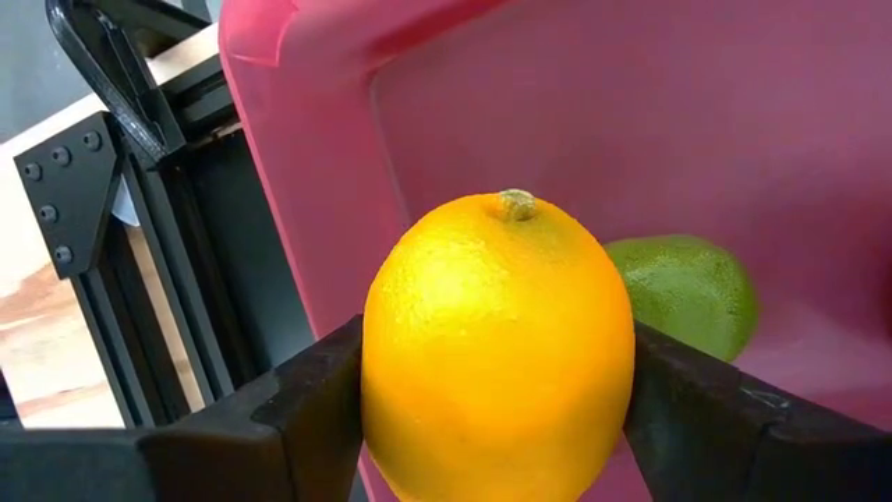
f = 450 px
Operator: Let me know the depth of the yellow lemon at (501, 349). (in cm)
Robot: Approx. 7.3 centimetres
Operator: Let me know the depth of the green lime at (689, 290). (in cm)
Robot: Approx. 11.8 centimetres
Operator: Which way is the green lime at (689, 290) from the fingertips, left or right, and how far (cm)?
Robot: Right: 5.3 centimetres
